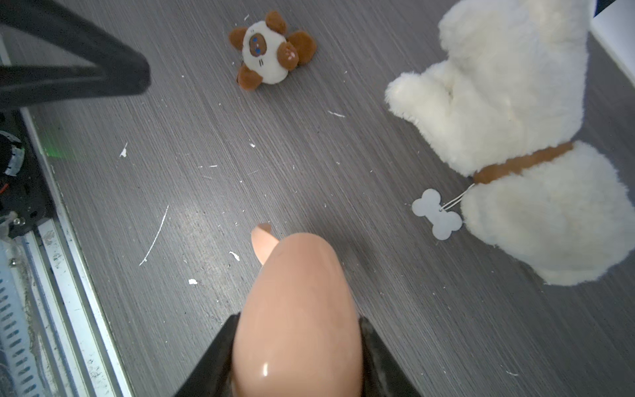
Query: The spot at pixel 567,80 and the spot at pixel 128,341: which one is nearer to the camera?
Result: It's the spot at pixel 567,80.
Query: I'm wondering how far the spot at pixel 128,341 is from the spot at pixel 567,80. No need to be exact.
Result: My estimate is 49 cm.
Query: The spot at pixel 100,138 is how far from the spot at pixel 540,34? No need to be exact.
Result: About 49 cm apart.
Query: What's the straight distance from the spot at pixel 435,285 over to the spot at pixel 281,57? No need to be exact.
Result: My estimate is 31 cm.
